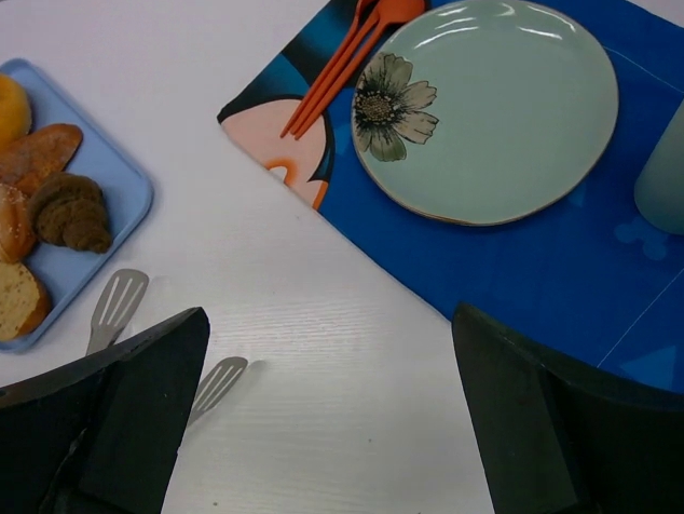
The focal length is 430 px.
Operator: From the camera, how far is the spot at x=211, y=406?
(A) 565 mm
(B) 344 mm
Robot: B
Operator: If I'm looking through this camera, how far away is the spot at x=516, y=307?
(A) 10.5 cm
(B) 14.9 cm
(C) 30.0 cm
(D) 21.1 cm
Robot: C
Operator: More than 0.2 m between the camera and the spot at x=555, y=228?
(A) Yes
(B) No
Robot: A
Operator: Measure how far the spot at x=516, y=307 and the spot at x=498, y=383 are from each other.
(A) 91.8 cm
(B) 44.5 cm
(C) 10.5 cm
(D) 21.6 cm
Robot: D
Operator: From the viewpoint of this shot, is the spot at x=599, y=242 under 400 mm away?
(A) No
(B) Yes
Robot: B
